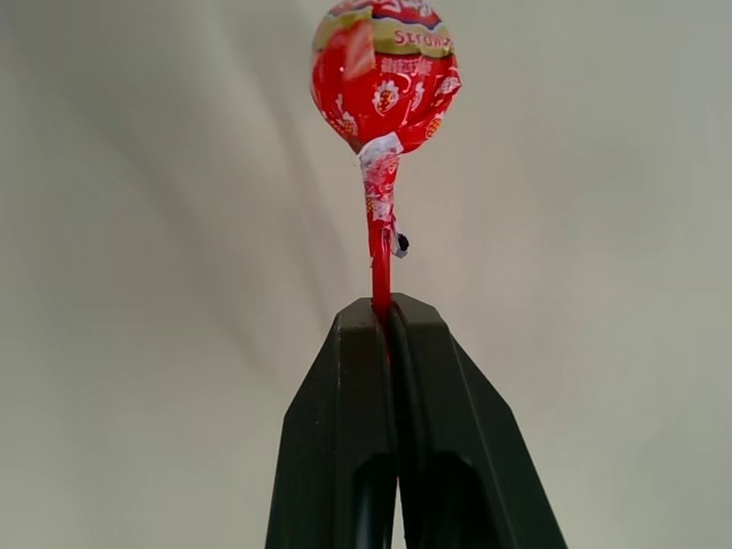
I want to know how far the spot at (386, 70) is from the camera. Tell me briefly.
It's roughly 8.9cm from the lens.

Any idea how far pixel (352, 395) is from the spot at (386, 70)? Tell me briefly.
It's about 6.3cm.

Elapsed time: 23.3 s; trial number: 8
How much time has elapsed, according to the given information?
The elapsed time is 23.3 s.

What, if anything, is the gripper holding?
The gripper is holding a wrapped lollipop by its red stick.

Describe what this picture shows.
A black two-fingered gripper grasps the stick of a lollipop in a red wrapper, in front of a plain, pale background.

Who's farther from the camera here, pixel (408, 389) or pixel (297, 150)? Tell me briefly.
The farther one is pixel (297, 150).

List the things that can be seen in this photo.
Red wrapped lollipop, black gripper fingers, pale plain surface

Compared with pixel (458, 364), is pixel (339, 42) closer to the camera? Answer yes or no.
No

